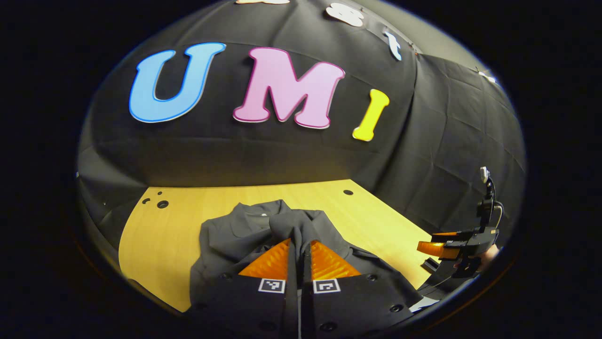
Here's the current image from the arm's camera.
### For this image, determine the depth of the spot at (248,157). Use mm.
~537 mm

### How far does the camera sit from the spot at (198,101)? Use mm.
~328 mm

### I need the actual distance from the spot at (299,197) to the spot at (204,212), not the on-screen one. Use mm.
~387 mm

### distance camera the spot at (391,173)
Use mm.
~833 mm

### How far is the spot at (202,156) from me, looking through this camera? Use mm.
~457 mm

